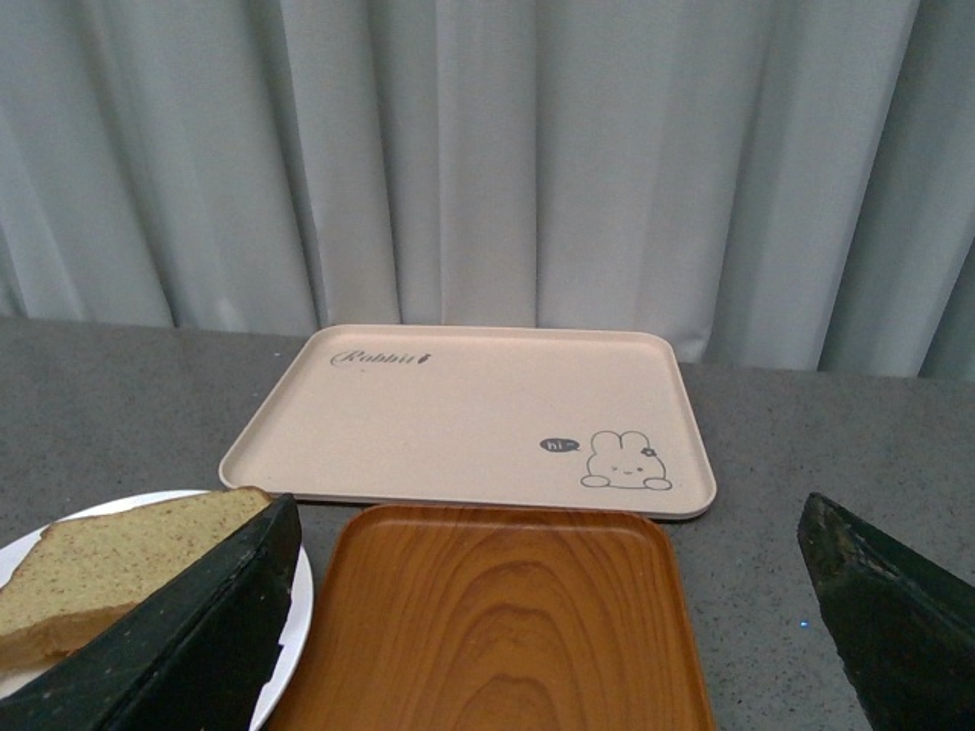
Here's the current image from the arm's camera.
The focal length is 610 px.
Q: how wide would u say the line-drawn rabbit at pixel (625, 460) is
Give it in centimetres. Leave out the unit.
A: 5.6
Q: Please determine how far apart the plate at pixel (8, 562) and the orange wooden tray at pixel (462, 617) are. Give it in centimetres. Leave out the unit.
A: 27.8
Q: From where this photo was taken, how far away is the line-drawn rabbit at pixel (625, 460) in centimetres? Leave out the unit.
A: 48.6
